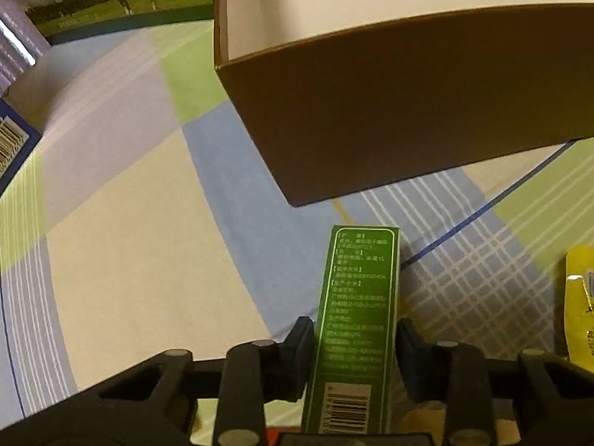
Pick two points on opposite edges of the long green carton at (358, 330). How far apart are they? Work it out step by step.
True span ≈ 2.9 cm
Edge pixels: (315, 326), (394, 334)
Span in the image = √((394 − 315)² + (334 − 326)²) = 79 px
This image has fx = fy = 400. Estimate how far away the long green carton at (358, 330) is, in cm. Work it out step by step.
Distance = focal length × true span / span in the image = 400 × 2.9 / 79 = 14.7 cm
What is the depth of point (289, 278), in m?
0.219
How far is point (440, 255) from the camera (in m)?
0.216
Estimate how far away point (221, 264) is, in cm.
22.6
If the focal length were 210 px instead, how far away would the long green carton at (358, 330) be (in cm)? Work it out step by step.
Distance = focal length × true span / span in the image = 210 × 2.9 / 79 = 7.7 cm
